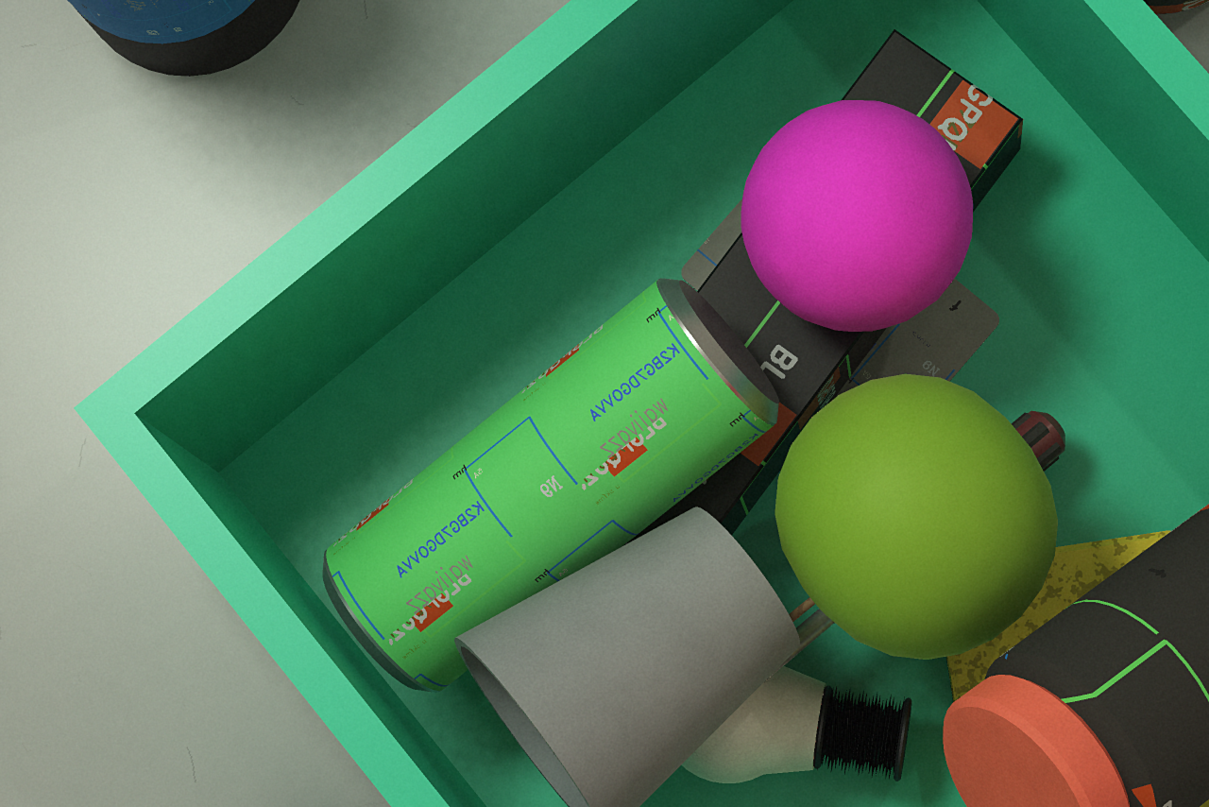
The distance of the can at (550, 481) from the cup at (632, 660) is about 6 cm.
In camera coordinates, the can at (550, 481) has a depth of 99 cm.
In this image, the depth of the cup at (632, 660) is roughly 97 cm.
In this image, the depth of pixel (1020, 180) is roughly 109 cm.
The straight-line distance between the bulb at (802, 732) and the ball at (857, 215) is 16 cm.
The distance from the camera to the bulb at (802, 732) comes out to 103 cm.
